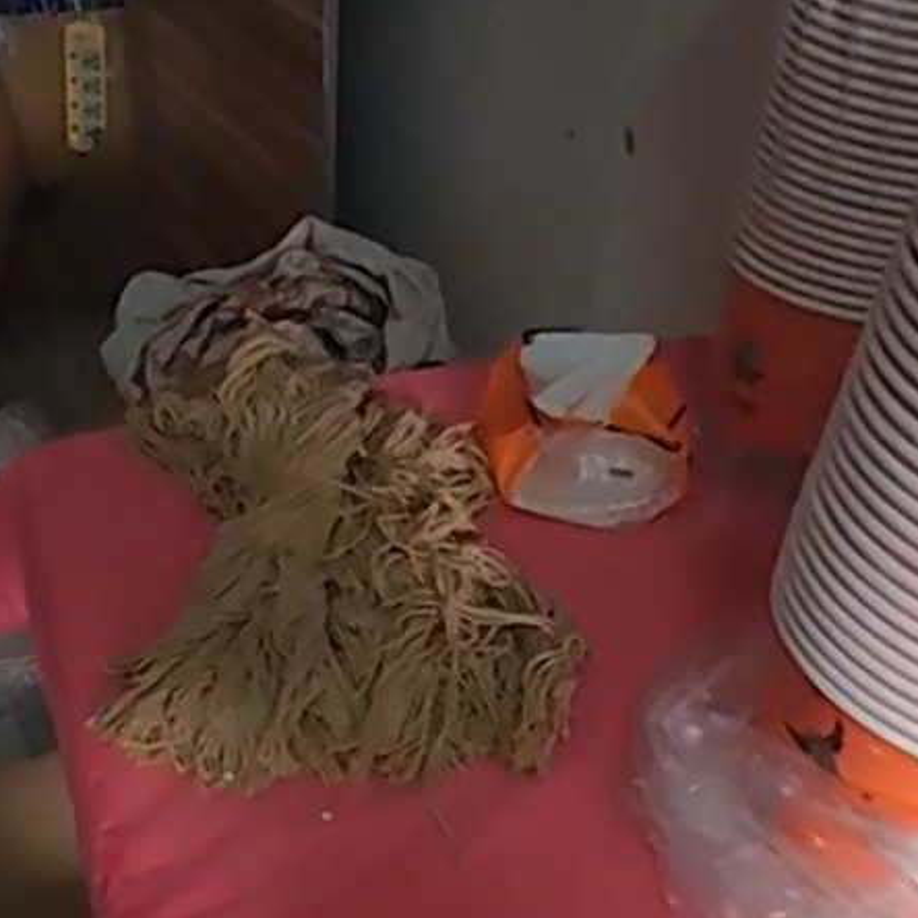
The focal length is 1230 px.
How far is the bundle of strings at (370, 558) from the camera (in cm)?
69.6
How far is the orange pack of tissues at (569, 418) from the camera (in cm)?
77.1
